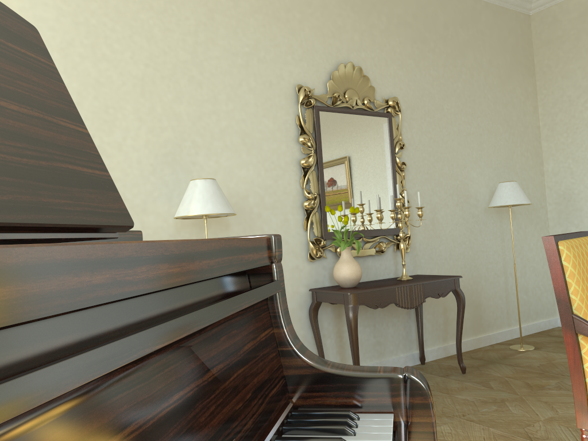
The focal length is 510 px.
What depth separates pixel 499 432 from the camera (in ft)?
9.30

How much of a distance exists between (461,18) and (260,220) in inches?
123

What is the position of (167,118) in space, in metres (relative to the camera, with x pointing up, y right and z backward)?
(0.68, -0.83, -3.36)

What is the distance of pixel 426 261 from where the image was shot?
15.0ft

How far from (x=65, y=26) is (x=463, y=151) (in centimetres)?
360

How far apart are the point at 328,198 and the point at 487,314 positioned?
7.24 feet

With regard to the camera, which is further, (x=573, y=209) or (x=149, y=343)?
(x=573, y=209)

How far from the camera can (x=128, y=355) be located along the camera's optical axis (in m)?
0.39

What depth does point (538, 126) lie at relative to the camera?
18.6 ft

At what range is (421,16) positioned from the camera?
15.6ft

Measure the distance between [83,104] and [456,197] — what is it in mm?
3364

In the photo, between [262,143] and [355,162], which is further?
[355,162]

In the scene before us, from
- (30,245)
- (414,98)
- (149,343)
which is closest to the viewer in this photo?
(30,245)

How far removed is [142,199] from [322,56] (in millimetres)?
1889

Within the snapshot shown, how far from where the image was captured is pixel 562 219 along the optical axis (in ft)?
18.1

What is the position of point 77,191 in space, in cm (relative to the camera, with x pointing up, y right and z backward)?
(3, -21, -48)

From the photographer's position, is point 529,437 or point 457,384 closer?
point 529,437

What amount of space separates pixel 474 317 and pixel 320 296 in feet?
6.46

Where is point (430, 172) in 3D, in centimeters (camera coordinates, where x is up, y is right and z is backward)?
(44, 125, -468)

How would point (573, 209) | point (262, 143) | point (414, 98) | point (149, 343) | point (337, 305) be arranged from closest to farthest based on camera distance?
1. point (149, 343)
2. point (262, 143)
3. point (337, 305)
4. point (414, 98)
5. point (573, 209)

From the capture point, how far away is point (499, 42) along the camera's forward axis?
5.39 meters

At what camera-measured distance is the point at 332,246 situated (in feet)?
13.1

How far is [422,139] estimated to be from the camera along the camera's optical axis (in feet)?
15.3
